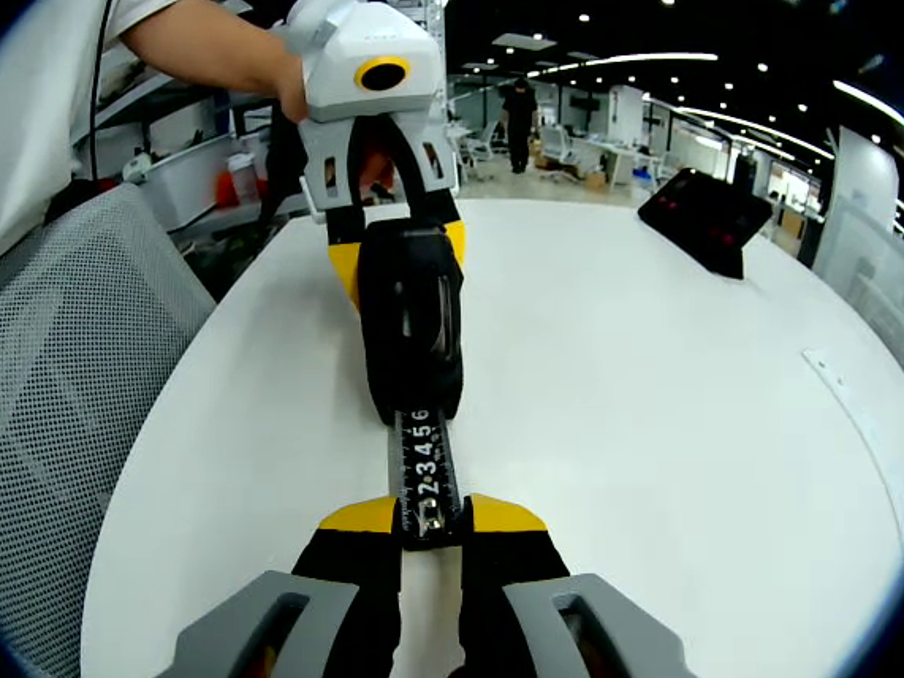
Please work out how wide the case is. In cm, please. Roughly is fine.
4cm
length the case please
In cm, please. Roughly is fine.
9cm
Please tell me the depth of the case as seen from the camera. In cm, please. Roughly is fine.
14cm
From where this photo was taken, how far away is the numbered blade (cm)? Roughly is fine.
13cm
